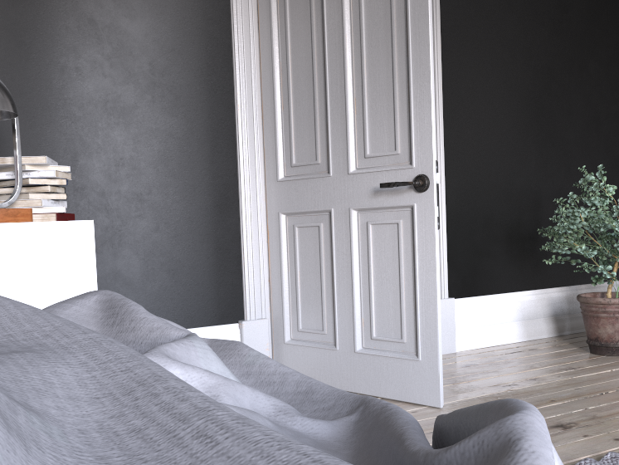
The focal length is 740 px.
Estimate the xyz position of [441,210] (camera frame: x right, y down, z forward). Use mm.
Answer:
(807, -133, 4540)

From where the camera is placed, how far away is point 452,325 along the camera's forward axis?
4.55m

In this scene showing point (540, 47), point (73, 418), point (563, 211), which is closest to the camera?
point (73, 418)

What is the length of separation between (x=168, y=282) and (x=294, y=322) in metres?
0.69

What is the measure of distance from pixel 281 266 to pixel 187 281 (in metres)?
0.51

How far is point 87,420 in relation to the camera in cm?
57

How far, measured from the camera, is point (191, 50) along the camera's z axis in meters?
3.74

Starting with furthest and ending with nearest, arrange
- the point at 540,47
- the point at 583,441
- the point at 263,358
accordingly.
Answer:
1. the point at 540,47
2. the point at 583,441
3. the point at 263,358

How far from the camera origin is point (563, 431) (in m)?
2.83

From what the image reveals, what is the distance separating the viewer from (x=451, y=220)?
182 inches

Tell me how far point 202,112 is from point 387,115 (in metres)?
0.98

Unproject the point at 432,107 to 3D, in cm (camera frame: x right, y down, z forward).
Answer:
(52, -53, 319)

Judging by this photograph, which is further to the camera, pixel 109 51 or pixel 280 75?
pixel 280 75

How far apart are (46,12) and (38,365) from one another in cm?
307

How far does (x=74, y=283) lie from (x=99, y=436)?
7.76 ft

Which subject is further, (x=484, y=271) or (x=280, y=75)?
(x=484, y=271)

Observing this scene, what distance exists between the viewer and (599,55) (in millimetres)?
5318

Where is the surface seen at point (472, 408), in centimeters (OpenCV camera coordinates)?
(14, 15, 63)

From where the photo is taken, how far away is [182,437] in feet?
1.62

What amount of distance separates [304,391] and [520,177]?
425 centimetres

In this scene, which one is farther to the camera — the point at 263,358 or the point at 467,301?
the point at 467,301

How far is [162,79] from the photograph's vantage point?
12.0 ft

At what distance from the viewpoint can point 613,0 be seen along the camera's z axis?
5.40m
